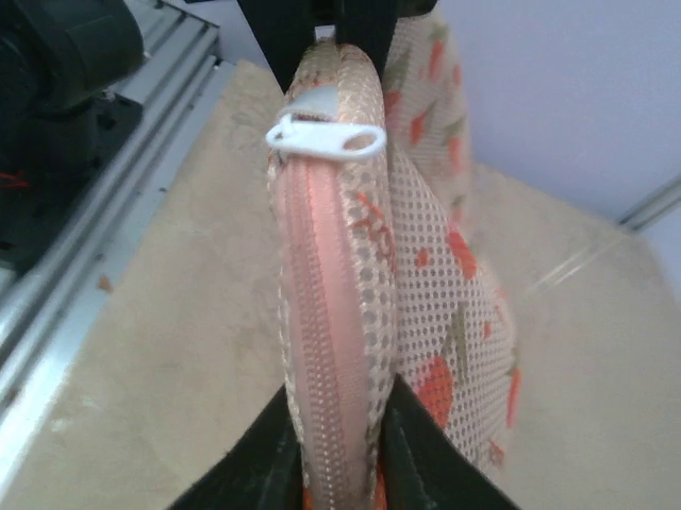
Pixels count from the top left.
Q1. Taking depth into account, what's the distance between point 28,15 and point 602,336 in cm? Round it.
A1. 58 cm

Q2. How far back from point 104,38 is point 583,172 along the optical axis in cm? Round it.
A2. 40 cm

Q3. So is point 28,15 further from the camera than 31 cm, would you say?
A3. No

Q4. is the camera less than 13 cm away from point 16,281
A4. No

